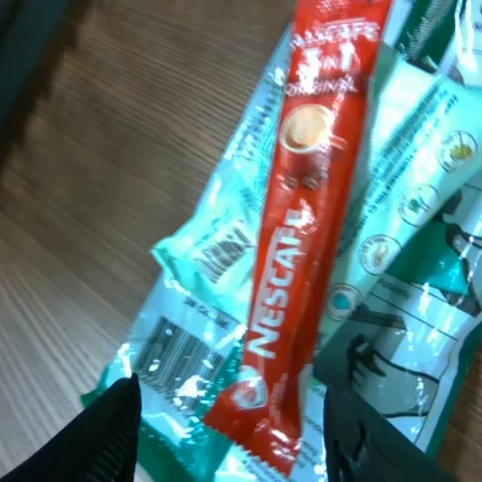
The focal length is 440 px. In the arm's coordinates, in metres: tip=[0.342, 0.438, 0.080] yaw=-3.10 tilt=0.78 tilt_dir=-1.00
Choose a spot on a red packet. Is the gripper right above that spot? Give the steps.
Red packet: pixel (255, 414)
Where the gripper would land: (290, 383)
Gap right in the picture ~ -0.011 m
Gap up in the picture ~ -0.010 m
Picture right, in the arm's axes = (cos(yaw), sin(yaw)) = (cos(-3.10), sin(-3.10)) = (-0.999, -0.042)
Picture up, in the arm's axes = (-sin(yaw), cos(yaw)) = (0.042, -0.999)
Move = gap right * picture right + gap up * picture up = -0.011 * (-0.999, -0.042) + (-0.010) * (0.042, -0.999) = (0.011, 0.010) m
Goal = tip + move = (0.342, 0.438) + (0.011, 0.010) = (0.353, 0.448) m
Distance to move = sqrt(0.011**2 + 0.010**2) = 0.015 m
Lined up (within 0.02 m)? 0.015 < 0.02, so yes
